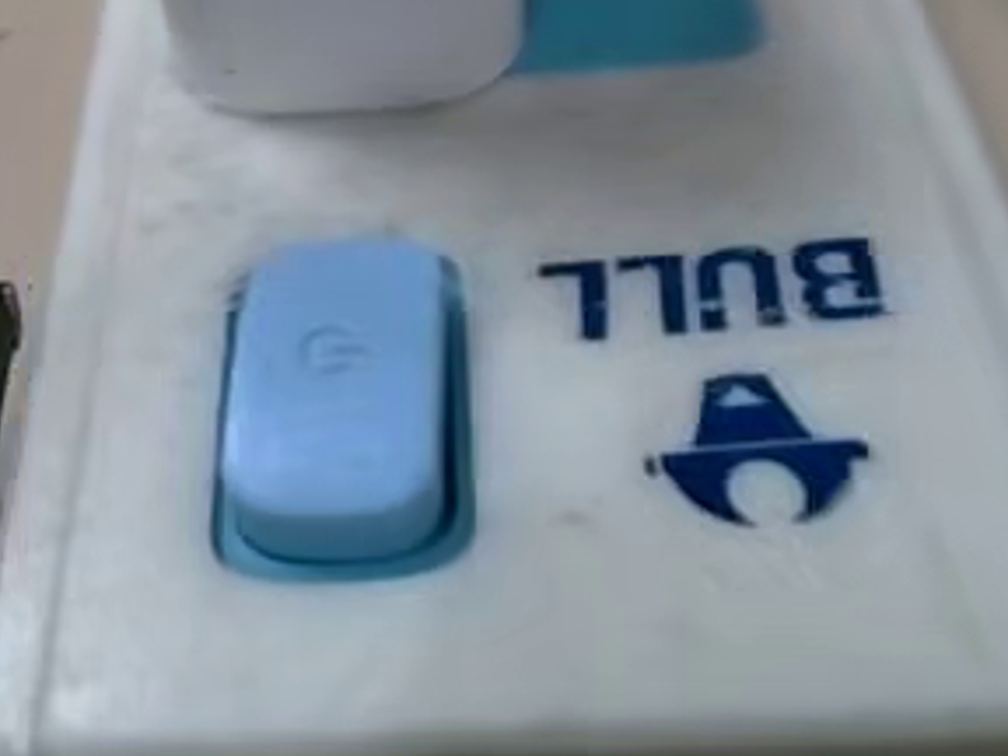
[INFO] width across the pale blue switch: 1.1 centimetres
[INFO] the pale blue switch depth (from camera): 7.1 centimetres
